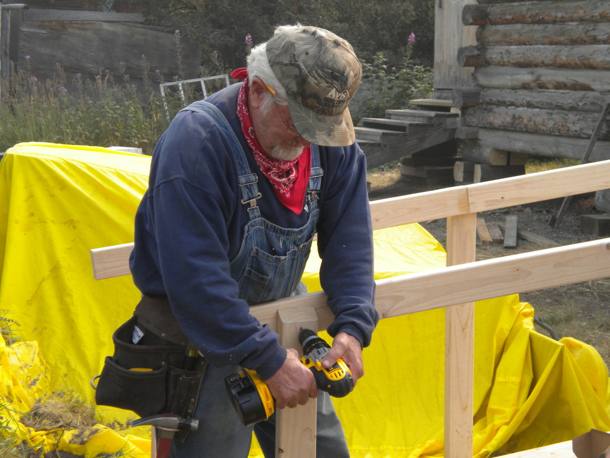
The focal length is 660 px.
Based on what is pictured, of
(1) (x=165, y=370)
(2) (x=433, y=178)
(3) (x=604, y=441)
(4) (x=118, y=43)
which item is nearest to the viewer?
(3) (x=604, y=441)

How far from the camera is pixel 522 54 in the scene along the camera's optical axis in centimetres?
752

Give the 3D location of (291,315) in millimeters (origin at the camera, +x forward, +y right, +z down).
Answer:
(1771, -38, 233)

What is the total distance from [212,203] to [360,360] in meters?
0.59

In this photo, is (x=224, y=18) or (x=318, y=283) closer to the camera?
(x=318, y=283)

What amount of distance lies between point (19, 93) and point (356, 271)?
9351 mm

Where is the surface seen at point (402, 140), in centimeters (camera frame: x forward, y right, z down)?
(835, 124, -112)

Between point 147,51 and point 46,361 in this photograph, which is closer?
point 46,361

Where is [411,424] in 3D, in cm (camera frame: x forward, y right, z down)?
(331, 54, 98)

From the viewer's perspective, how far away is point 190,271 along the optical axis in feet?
5.21

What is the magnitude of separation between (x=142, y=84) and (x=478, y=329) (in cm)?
970

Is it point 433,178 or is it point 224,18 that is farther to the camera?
point 224,18

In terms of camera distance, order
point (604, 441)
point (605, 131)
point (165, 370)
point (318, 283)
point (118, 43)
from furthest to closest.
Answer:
point (118, 43)
point (605, 131)
point (318, 283)
point (165, 370)
point (604, 441)

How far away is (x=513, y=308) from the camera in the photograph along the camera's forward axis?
3299 millimetres

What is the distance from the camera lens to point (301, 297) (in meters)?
1.84

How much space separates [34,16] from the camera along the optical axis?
37.7 feet

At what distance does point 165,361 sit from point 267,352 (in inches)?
17.1

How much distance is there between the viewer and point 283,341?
1753 millimetres

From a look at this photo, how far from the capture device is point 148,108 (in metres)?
8.89

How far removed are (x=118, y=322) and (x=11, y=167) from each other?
0.92 meters

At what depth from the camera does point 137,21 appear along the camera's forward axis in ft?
40.7

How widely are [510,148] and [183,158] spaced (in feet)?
22.4

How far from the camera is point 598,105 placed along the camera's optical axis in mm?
6590
